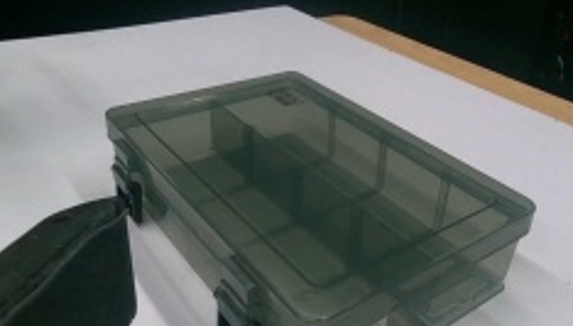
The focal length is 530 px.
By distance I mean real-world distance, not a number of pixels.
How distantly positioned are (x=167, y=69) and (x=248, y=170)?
0.205 m

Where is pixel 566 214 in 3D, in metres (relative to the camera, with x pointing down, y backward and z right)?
(0.032, -0.313, 0.173)

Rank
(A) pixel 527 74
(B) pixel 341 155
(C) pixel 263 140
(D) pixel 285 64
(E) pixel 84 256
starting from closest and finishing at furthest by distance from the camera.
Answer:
(E) pixel 84 256 < (C) pixel 263 140 < (B) pixel 341 155 < (D) pixel 285 64 < (A) pixel 527 74

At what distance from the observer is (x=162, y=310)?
9.52 inches

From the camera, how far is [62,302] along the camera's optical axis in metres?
0.064

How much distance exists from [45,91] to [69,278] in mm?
421

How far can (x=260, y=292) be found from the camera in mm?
196

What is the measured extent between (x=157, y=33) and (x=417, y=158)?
15.13 inches

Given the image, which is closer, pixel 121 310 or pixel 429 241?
pixel 121 310

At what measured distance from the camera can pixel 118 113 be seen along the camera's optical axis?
31.0cm

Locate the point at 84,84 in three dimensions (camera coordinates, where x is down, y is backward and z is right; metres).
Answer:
(-0.065, -0.462, -0.167)

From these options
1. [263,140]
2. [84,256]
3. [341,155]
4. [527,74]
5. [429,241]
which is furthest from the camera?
[527,74]

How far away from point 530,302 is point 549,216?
8.2cm

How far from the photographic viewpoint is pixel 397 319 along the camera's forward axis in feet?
0.686

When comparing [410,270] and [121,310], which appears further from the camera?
[410,270]

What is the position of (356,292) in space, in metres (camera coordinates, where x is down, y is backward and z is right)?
(0.046, -0.187, 0.025)

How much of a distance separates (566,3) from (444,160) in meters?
1.792

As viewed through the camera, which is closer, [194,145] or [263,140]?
[263,140]

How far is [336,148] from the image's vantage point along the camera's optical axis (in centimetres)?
35.3

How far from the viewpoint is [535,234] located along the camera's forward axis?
29.4 centimetres

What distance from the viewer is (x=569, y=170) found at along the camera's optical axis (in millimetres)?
357

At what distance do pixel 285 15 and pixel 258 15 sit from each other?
3.3 cm

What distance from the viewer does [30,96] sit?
1.429ft
